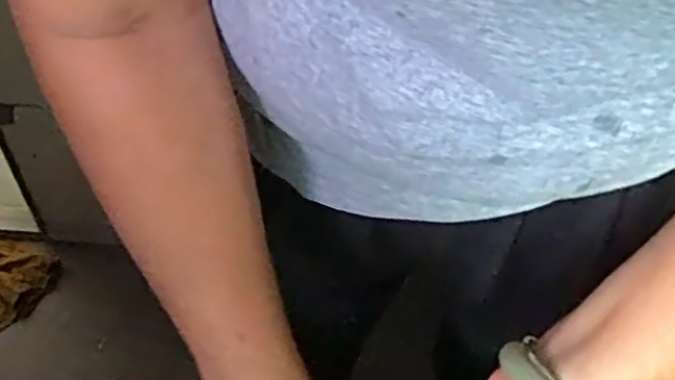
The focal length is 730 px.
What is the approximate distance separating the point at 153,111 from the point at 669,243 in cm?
23.7

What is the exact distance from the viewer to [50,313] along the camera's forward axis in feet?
4.440

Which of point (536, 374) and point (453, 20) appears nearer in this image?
point (453, 20)

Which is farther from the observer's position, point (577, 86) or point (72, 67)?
point (72, 67)

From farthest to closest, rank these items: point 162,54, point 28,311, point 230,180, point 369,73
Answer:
point 28,311, point 230,180, point 162,54, point 369,73

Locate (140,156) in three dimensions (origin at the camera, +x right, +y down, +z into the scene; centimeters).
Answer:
(-9.0, -1.5, 33.0)

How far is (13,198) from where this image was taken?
1.944 m

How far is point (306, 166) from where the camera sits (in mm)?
433

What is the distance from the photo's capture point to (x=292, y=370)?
1.204ft

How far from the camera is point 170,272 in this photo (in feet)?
1.154

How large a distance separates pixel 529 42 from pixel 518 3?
0.068ft

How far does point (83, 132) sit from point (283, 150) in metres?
0.143

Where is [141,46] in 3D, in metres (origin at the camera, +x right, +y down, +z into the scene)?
(-0.084, -0.061, 0.311)

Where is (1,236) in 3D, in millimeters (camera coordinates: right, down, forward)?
(-661, 91, 1385)

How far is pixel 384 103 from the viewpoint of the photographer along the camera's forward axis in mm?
287

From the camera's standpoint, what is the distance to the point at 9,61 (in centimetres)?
110.0

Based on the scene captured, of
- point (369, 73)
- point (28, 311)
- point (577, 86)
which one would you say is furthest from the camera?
point (28, 311)

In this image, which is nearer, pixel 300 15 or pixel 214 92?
pixel 300 15

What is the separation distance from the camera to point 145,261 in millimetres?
353

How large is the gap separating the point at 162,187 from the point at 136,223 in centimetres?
2.2

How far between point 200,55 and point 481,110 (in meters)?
0.134

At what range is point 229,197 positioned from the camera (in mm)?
356

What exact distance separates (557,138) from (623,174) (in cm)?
4.4
